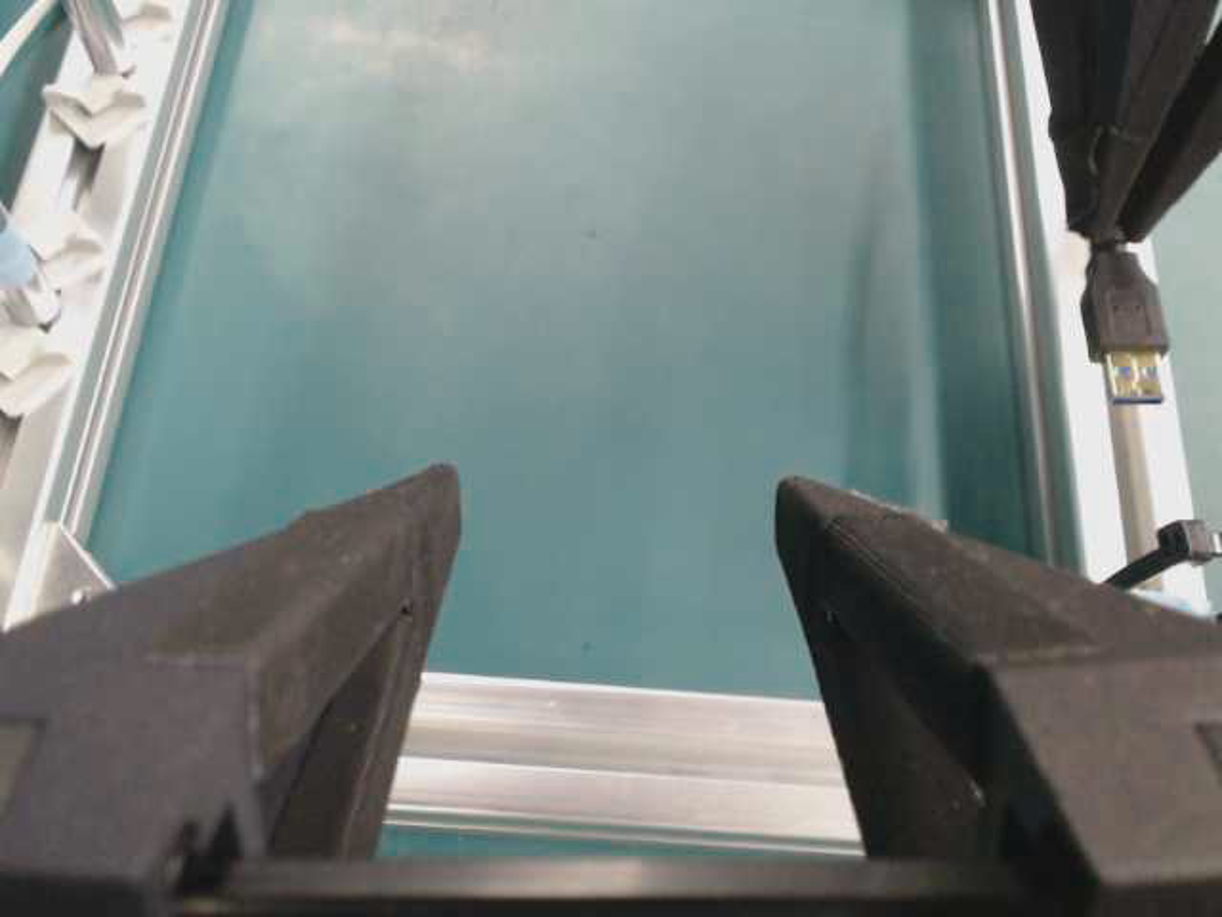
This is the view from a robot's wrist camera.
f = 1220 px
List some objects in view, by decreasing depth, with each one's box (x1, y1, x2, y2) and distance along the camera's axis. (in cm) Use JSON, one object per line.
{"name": "white cable clip", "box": [42, 75, 149, 149], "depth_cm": 31.5}
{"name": "white cable clip", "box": [25, 210, 105, 290], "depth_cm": 29.6}
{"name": "silver aluminum frame", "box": [0, 0, 1191, 856], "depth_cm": 26.0}

